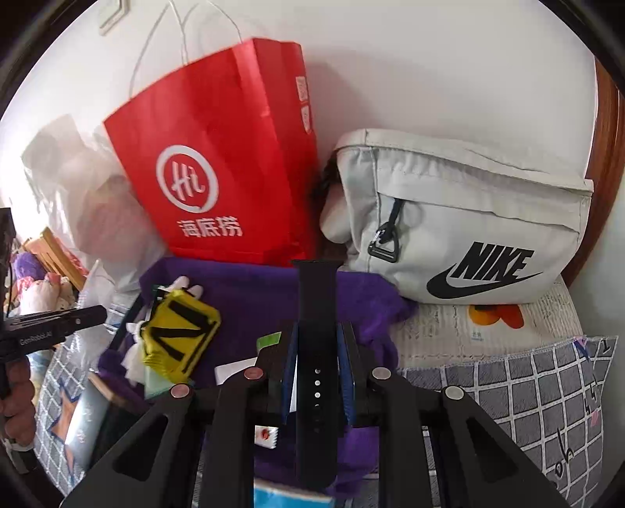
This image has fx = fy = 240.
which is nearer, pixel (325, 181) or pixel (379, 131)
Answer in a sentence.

Between pixel (325, 181) and pixel (379, 131), the one closer to the camera is pixel (379, 131).

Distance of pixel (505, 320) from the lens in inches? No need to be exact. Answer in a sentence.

The camera is separated from pixel (505, 320) by 9 inches.

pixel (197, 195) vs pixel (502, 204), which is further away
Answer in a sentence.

Of pixel (197, 195) and pixel (502, 204), the camera is farther from pixel (197, 195).

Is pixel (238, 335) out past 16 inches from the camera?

No

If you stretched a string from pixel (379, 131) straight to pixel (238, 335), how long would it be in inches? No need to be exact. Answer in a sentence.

The distance of pixel (379, 131) from pixel (238, 335) is about 10 inches.

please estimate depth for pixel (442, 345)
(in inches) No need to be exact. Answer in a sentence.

Along the camera's viewing axis, pixel (442, 345) is 9 inches out.

